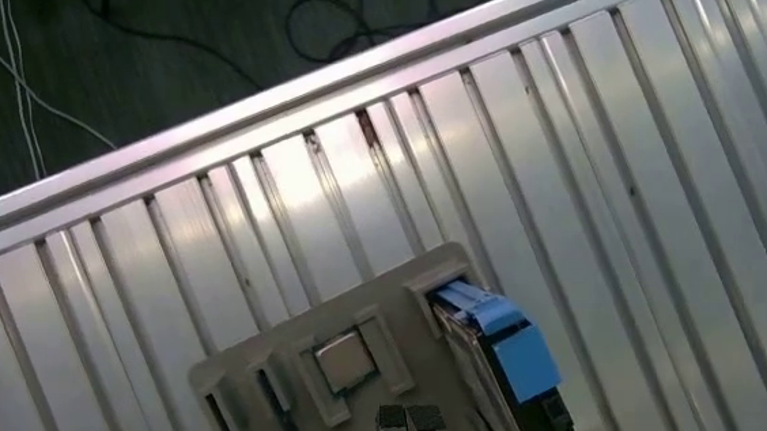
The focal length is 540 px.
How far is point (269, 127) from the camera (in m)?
0.378
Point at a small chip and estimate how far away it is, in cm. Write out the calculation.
Position in the image: (344, 360)
Edge pixels: (333, 338), (356, 383)
Apparent size = √((356 − 333)² + (383 − 338)²) = 51 px
Actual size ≈ 3.3 cm
Distance from the camera = focal length × actual size / apparent size = 540 × 3.3 / 51 = 34.9 cm
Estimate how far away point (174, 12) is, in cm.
121.0
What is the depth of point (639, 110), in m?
0.390
